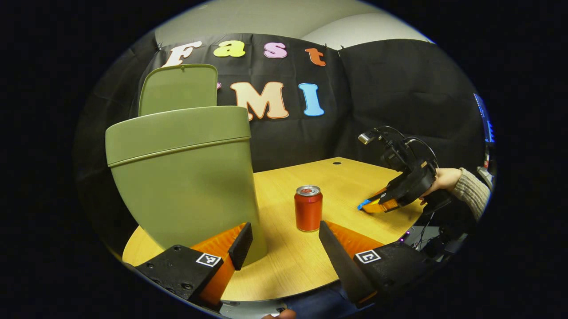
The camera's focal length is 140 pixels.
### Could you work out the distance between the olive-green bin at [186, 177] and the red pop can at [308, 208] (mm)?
Approx. 218 mm.

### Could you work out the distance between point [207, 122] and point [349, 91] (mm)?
Approx. 1098 mm.

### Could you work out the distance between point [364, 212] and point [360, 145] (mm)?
Approx. 789 mm.

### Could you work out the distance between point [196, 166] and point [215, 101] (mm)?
Approx. 225 mm.

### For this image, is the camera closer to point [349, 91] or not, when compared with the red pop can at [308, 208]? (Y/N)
N.

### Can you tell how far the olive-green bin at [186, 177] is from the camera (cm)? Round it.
Approx. 12 cm.

